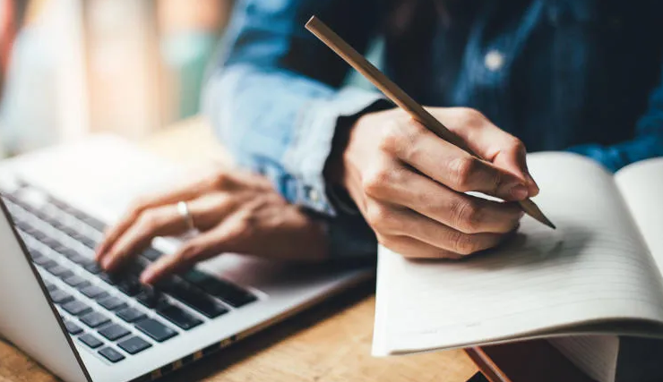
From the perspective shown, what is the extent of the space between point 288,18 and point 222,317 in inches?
20.3

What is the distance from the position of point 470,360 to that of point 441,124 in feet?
0.58

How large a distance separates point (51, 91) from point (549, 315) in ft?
3.82

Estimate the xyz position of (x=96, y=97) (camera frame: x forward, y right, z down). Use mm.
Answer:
(1365, -472, -189)

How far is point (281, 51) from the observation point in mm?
903

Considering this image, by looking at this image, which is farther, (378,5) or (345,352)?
(378,5)

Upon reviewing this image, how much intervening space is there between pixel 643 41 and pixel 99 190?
0.71 m

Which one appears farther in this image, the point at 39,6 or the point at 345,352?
the point at 39,6

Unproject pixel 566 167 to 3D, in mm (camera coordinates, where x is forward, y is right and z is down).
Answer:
(575, 198, -20)

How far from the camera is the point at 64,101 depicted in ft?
4.37

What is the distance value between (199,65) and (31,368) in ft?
3.84

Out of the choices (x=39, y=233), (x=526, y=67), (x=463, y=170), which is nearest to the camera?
(x=463, y=170)

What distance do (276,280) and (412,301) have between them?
0.18 meters

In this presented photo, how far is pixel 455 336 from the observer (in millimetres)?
412

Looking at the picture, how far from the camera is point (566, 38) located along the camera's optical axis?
86 centimetres

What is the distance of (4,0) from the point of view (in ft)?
3.81

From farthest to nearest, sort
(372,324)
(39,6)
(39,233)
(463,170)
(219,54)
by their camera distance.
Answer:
(219,54), (39,6), (39,233), (372,324), (463,170)

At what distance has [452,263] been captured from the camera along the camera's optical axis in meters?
0.49

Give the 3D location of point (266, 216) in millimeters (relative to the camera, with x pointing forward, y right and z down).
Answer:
(638, -61, 24)

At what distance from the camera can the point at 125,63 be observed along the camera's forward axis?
54.9 inches

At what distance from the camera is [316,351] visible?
530mm

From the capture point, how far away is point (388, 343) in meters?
0.42
